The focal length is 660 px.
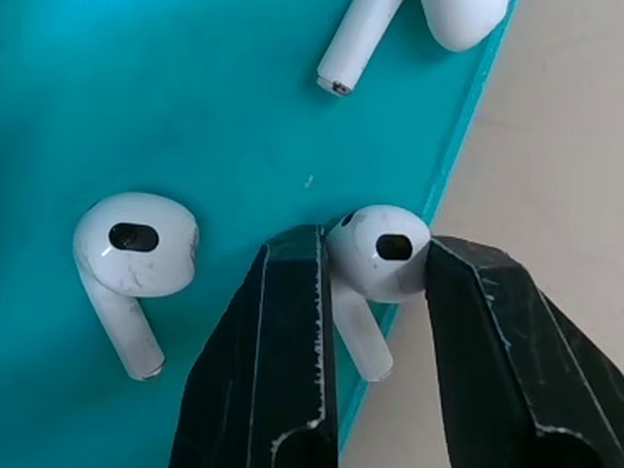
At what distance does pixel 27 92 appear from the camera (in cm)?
9.5

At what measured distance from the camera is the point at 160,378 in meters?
0.111

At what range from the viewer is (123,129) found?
0.321ft

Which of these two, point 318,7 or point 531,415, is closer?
point 531,415

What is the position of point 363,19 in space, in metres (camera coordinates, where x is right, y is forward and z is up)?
(0.007, 0.089, 0.029)

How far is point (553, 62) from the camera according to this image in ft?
0.318

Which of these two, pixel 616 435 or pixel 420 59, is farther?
pixel 420 59

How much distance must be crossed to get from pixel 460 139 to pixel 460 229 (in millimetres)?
14

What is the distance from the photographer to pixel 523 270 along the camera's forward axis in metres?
0.083

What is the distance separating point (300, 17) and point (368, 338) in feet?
0.163

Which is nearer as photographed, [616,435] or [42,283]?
[616,435]

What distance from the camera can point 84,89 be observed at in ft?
0.314

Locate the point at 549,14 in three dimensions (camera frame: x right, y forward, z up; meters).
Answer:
(0.035, 0.095, 0.032)

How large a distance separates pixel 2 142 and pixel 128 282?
28mm

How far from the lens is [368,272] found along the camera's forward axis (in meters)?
0.097

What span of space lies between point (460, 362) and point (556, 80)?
46mm

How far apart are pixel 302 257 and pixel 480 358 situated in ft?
0.091

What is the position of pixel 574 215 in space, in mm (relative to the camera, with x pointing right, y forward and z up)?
(43, 105, 3)

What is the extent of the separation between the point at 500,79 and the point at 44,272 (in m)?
0.076

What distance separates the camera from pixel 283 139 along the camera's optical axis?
0.329 feet

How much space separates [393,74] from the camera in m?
0.098
